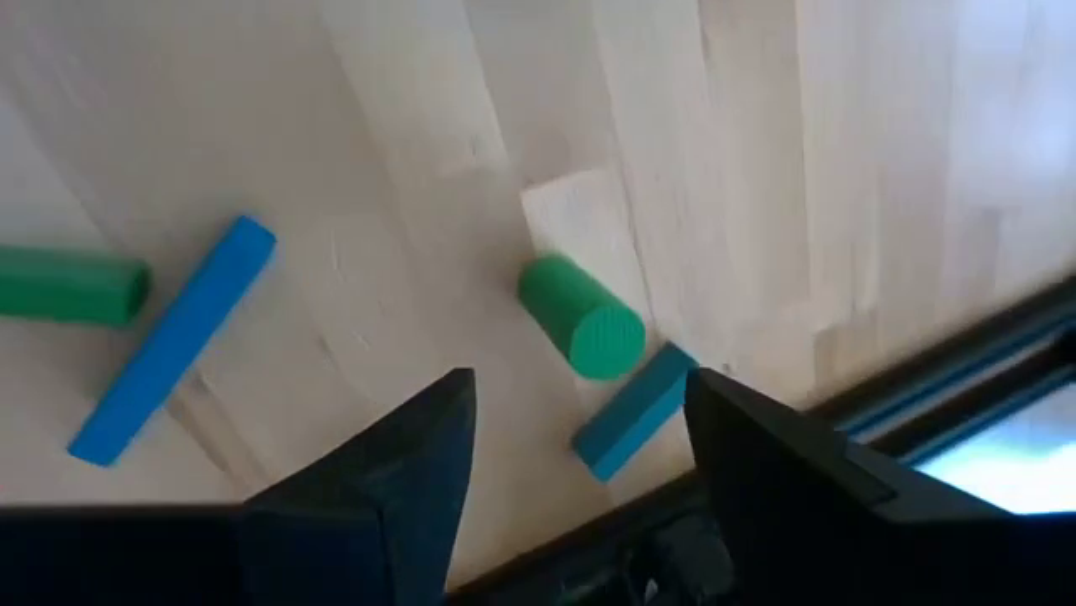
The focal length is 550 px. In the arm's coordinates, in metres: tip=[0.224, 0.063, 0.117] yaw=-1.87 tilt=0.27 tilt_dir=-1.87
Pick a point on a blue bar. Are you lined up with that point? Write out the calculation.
Blue bar: pixel (168, 364)
Spot straight below the gripper: (481, 242)
Error right in the picture ≈ -0.108 m
Error up in the picture ≈ -0.024 m
Picture right, in the arm's axes = (cos(yaw), sin(yaw)) = (cos(-1.87), sin(-1.87)) = (-0.295, -0.956)
Picture up, in the arm's axes = (-sin(yaw), cos(yaw)) = (0.956, -0.295)
Move = error right × picture right + error up × picture up = -0.108 × (-0.295, -0.956) + (-0.024) × (0.956, -0.295) = (0.009, 0.110) m
Target = tip + move = (0.224, 0.063) + (0.009, 0.110) = (0.233, 0.173) m
Length of the move = √(0.009² + 0.110²) = 0.110 m
Lined up (within 0.02 m)? 0.110 ≥ 0.02, so no
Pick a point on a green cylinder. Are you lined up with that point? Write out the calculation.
Green cylinder: pixel (579, 317)
Spot straight below the gripper: (481, 242)
Error right in the picture ≈ 0.024 m
Error up in the picture ≈ -0.014 m
Picture right, in the arm's axes = (cos(yaw), sin(yaw)) = (cos(-1.87), sin(-1.87)) = (-0.295, -0.956)
Picture up, in the arm's axes = (-sin(yaw), cos(yaw)) = (0.956, -0.295)
Move = error right × picture right + error up × picture up = 0.024 × (-0.295, -0.956) + (-0.014) × (0.956, -0.295) = (-0.020, -0.019) m
Target = tip + move = (0.224, 0.063) + (-0.020, -0.019) = (0.204, 0.044) m
Length of the move = √((-0.020)² + (-0.019)²) = 0.028 m
Lined up (within 0.02 m)? 0.028 ≥ 0.02, so no
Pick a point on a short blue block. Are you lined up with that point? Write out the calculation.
Short blue block: pixel (636, 409)
Spot straight below the gripper: (481, 242)
Error right in the picture ≈ 0.071 m
Error up in the picture ≈ -0.084 m
Picture right, in the arm's axes = (cos(yaw), sin(yaw)) = (cos(-1.87), sin(-1.87)) = (-0.295, -0.956)
Picture up, in the arm's axes = (-sin(yaw), cos(yaw)) = (0.956, -0.295)
Move = error right × picture right + error up × picture up = 0.071 × (-0.295, -0.956) + (-0.084) × (0.956, -0.295) = (-0.101, -0.043) m
Target = tip + move = (0.224, 0.063) + (-0.101, -0.043) = (0.123, 0.020) m
Length of the move = √((-0.101)² + (-0.043)²) = 0.110 m
Lined up (within 0.02 m)? 0.110 ≥ 0.02, so no
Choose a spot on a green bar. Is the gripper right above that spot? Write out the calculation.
Green bar: pixel (69, 281)
Spot straight below the gripper: (481, 242)
Error right in the picture ≈ -0.130 m
Error up in the picture ≈ 0.005 m (measured in the arm's xy plane; from this camera angle, the point appears below the landing spot)
Picture right, in the arm's axes = (cos(yaw), sin(yaw)) = (cos(-1.87), sin(-1.87)) = (-0.295, -0.956)
Picture up, in the arm's axes = (-sin(yaw), cos(yaw)) = (0.956, -0.295)
Move = error right × picture right + error up × picture up = -0.130 × (-0.295, -0.956) + 0.005 × (0.956, -0.295) = (0.043, 0.123) m
Target = tip + move = (0.224, 0.063) + (0.043, 0.123) = (0.267, 0.186) m
Length of the move = √(0.043² + 0.123²) = 0.130 m
Lined up (within 0.02 m)? 0.130 ≥ 0.02, so no
